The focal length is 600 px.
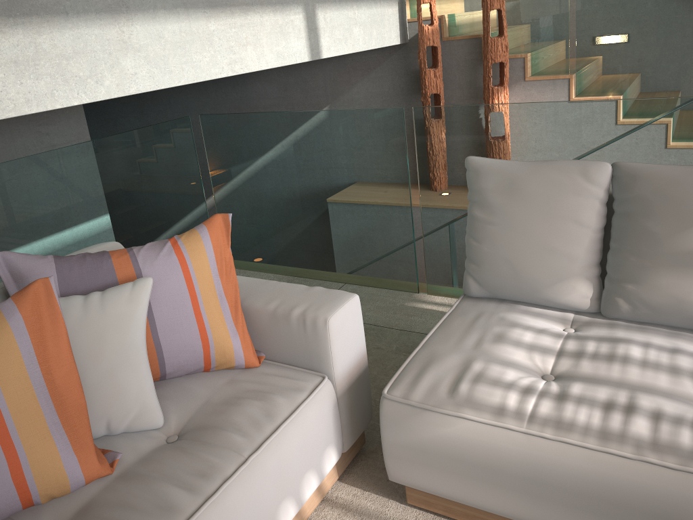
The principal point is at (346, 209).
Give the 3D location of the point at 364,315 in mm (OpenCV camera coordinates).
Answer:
(89, 525, 2980)

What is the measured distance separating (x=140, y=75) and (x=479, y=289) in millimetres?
1683

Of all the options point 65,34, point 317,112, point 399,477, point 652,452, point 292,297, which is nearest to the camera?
point 652,452

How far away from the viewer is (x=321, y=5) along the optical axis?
3.77m

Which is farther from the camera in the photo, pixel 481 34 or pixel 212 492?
pixel 481 34

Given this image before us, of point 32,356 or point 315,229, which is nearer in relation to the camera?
point 32,356

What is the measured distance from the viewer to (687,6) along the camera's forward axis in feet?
12.9

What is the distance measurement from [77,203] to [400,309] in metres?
1.68

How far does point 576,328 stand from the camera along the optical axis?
193 centimetres

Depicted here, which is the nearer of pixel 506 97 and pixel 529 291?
pixel 529 291

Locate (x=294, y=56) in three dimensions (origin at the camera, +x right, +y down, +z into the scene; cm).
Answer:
(-31, -91, 354)

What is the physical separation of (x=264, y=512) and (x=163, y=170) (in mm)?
2282

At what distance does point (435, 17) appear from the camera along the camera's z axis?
180 inches

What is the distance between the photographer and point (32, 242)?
2744 millimetres

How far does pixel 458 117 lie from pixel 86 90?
1.59 metres

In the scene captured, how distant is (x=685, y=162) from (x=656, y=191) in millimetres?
665

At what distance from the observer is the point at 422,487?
1.67m

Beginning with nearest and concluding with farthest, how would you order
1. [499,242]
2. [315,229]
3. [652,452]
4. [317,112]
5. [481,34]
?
1. [652,452]
2. [499,242]
3. [317,112]
4. [315,229]
5. [481,34]

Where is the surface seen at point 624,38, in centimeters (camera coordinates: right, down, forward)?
(194, -120, 419)

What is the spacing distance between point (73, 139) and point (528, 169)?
3.35 m

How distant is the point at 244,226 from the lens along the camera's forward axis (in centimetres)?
363

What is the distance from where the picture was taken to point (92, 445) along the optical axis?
1432 millimetres

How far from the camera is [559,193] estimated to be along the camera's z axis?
1937 mm
